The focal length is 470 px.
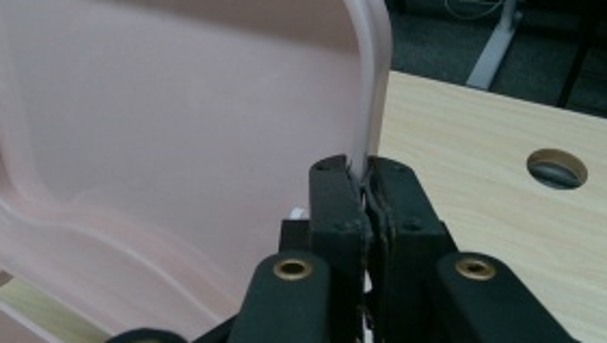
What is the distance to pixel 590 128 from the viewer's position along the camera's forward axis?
0.432m

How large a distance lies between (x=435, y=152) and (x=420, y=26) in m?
1.435

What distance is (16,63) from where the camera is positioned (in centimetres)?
21.5

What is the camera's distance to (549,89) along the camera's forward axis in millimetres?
1413

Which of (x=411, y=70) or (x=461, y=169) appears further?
(x=411, y=70)

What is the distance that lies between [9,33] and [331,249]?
0.203m

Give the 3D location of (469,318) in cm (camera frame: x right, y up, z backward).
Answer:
(2.2, -1.9, -6.0)

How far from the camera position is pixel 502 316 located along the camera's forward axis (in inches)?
2.36

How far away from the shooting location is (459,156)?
1.386 ft

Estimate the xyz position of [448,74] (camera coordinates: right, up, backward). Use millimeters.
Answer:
(474, 319, -1520)

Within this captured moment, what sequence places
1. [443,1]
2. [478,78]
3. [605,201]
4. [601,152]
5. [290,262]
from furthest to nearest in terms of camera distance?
1. [443,1]
2. [478,78]
3. [601,152]
4. [605,201]
5. [290,262]

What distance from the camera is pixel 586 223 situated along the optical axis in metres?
0.361

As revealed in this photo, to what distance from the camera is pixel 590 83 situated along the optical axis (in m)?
1.427

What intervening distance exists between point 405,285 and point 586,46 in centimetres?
127.3

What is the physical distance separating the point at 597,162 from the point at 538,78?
3.922 ft

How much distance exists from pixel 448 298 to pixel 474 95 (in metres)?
0.453

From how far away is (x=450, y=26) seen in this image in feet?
5.602

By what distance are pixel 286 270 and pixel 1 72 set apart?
211mm

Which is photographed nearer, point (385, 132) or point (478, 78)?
point (385, 132)

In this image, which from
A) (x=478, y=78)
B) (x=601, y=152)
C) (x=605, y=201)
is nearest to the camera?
(x=605, y=201)

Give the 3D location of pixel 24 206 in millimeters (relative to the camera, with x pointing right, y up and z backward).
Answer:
(-143, -18, -244)

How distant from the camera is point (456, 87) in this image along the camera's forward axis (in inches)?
19.37

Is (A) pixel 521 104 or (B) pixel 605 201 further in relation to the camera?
(A) pixel 521 104
